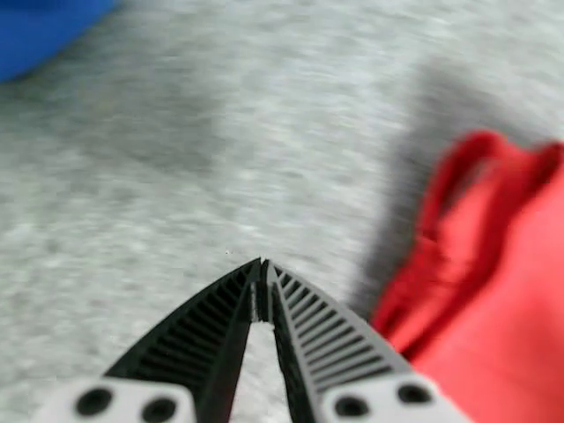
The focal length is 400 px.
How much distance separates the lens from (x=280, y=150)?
16.3 centimetres

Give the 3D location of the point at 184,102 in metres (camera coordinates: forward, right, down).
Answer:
(0.155, -0.035, -0.040)

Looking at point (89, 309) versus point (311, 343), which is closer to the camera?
point (311, 343)

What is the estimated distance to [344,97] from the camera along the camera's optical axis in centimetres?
16.5

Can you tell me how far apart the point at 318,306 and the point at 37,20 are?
13.3 centimetres

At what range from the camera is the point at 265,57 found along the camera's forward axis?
6.22 inches

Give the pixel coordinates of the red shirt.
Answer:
(493, 291)

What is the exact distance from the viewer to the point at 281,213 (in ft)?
0.55

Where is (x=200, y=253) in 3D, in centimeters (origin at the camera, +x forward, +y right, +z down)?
(16.1, -3.0, 1.8)

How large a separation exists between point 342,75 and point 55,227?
0.13m

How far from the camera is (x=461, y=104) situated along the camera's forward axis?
0.17 meters

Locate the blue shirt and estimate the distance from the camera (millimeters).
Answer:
(43,25), 139 millimeters

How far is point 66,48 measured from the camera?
145 mm

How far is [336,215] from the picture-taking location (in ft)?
0.56

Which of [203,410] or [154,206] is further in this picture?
[154,206]

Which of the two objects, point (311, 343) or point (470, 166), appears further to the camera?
point (470, 166)

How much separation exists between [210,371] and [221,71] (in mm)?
113

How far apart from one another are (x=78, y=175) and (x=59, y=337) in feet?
0.20

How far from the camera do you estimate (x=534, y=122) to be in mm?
181
